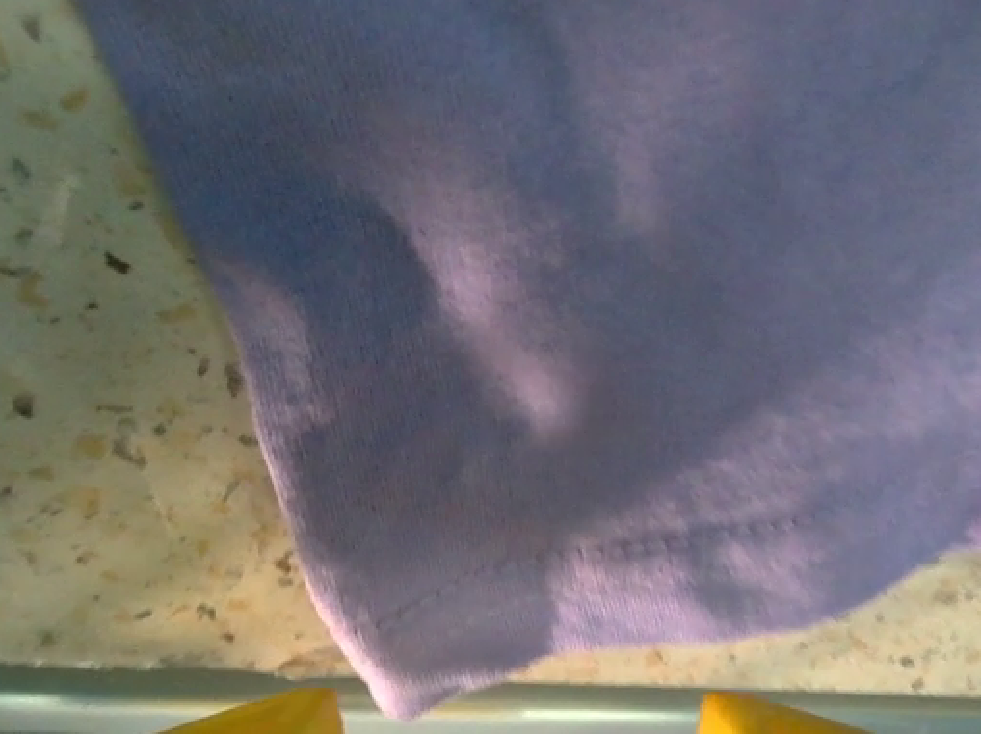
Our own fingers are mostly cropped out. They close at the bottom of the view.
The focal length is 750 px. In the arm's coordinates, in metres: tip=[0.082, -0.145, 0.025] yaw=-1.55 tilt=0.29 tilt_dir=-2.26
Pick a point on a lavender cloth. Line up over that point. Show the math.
Lavender cloth: at (663, 316)
Going straight down, the gripper lands at: (494, 638)
Gap right in the image ≈ 0.021 m
Gap up in the image ≈ 0.046 m
Image right, in the arm's axes = (cos(yaw), sin(yaw)) = (cos(-1.55), sin(-1.55)) = (0.021, -1.000)
Image up, in the arm's axes = (-sin(yaw), cos(yaw)) = (1.000, 0.021)
Move = gap right · image right + gap up · image up = 0.021 · (0.021, -1.000) + 0.046 · (1.000, 0.021) = (0.046, -0.020) m
Target = tip + move = (0.082, -0.145) + (0.046, -0.020) = (0.128, -0.165) m
Distance to move = √(0.046² + (-0.020)²) = 0.050 m
Lined up to begin with (within 0.02 m)? 0.050 ≥ 0.02, so no
